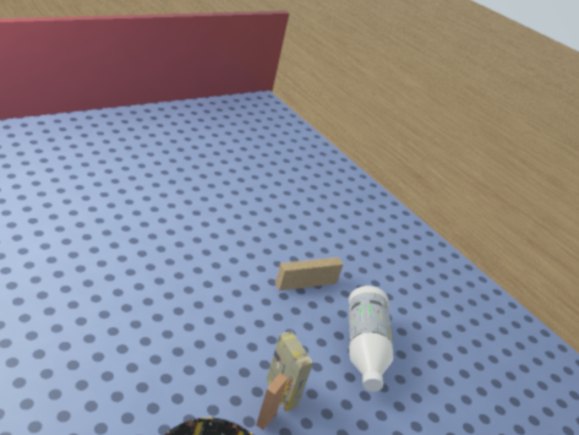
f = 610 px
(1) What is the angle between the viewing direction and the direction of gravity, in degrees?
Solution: 54
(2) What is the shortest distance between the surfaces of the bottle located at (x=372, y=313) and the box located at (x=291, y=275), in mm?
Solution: 65
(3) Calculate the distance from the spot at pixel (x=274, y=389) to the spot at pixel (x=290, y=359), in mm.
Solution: 54
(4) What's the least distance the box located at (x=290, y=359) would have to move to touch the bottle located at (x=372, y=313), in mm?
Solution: 103
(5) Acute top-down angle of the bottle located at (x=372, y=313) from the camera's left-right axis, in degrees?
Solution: 86
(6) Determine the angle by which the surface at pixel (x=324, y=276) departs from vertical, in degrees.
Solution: 0
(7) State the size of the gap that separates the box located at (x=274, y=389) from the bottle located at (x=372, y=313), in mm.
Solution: 139
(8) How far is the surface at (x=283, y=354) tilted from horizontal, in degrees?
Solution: 90
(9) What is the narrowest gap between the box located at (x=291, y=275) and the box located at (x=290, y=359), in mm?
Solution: 190
